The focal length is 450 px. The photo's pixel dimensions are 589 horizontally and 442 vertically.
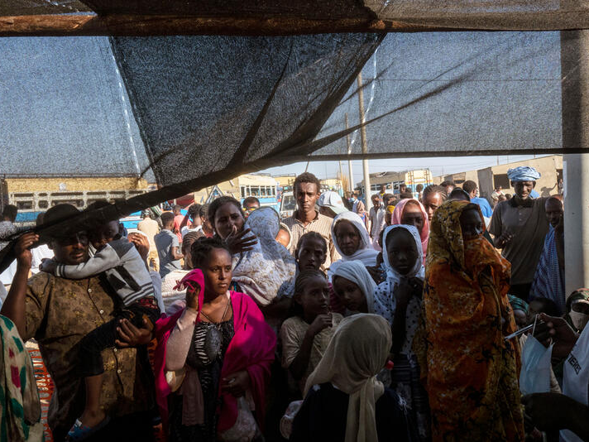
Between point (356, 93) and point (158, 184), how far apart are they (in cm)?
81

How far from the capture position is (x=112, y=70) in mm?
1515

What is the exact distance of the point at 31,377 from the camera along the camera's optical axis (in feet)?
5.63

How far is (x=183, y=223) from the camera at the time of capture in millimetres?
9961

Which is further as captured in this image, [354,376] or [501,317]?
[501,317]

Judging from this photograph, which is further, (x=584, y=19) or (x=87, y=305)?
(x=87, y=305)

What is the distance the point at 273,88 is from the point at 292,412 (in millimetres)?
1736

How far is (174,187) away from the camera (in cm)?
161

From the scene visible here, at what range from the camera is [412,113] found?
1.73 metres

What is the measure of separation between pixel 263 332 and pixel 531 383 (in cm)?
143

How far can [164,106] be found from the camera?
1.56m

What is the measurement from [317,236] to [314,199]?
1.06 meters

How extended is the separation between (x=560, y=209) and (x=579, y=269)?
3.10ft

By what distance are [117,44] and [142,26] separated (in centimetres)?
11

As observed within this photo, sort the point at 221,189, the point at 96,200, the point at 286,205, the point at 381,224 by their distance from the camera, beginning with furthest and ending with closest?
the point at 286,205
the point at 381,224
the point at 221,189
the point at 96,200

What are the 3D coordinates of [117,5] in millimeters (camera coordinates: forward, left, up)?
(1405, 563, 683)

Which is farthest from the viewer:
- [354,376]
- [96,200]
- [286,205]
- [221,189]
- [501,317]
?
[286,205]

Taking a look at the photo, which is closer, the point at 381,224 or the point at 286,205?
the point at 381,224

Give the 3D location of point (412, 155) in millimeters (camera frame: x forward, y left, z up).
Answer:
(1796, -468, 261)

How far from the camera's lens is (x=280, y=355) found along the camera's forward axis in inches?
113

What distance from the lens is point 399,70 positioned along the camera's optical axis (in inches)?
66.1

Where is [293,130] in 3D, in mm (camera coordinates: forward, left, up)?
(1651, 5, 334)

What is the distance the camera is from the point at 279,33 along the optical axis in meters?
1.59
